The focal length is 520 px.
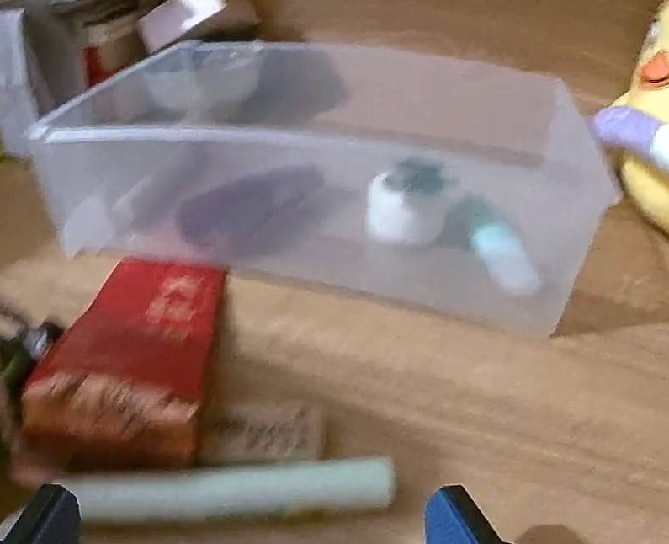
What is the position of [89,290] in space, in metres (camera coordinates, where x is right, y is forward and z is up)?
(-0.120, 0.237, -0.006)

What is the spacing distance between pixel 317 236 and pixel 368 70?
6.03 inches

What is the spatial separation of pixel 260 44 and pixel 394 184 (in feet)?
0.62

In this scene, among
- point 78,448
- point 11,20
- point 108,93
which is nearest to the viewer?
point 78,448

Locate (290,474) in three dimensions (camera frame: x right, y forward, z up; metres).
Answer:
(-0.012, 0.144, -0.059)

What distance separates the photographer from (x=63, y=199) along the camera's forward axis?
238 millimetres

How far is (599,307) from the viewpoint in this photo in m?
0.23

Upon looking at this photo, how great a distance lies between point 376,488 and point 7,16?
15.11 inches

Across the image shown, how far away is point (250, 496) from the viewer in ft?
0.45

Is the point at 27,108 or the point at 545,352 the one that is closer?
the point at 545,352

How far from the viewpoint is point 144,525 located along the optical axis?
0.14 metres

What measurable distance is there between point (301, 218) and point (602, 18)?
311mm

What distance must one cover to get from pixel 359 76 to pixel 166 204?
0.16 metres

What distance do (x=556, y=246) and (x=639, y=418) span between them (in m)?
0.08

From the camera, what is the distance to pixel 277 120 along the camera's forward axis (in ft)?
1.16

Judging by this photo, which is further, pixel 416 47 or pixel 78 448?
pixel 416 47

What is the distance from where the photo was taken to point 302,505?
0.458ft

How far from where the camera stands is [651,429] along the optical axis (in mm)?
176

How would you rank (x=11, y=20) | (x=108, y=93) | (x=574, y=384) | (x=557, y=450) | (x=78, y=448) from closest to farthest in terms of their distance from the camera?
(x=78, y=448) < (x=557, y=450) < (x=574, y=384) < (x=108, y=93) < (x=11, y=20)

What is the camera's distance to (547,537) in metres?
0.14

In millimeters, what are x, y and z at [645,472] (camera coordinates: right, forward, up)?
(121, 160, -68)

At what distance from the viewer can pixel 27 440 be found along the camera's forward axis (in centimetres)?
13.1
